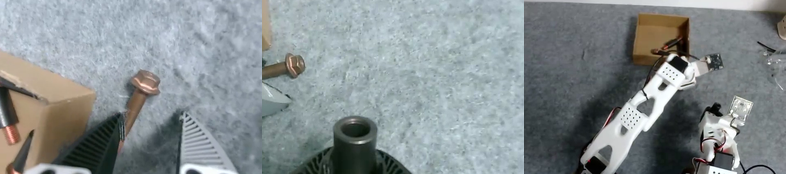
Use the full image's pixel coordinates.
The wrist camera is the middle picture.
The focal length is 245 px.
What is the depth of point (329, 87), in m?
0.200
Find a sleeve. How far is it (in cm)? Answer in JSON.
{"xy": [354, 151], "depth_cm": 10.4}
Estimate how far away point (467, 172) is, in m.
0.155
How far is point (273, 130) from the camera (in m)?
0.189
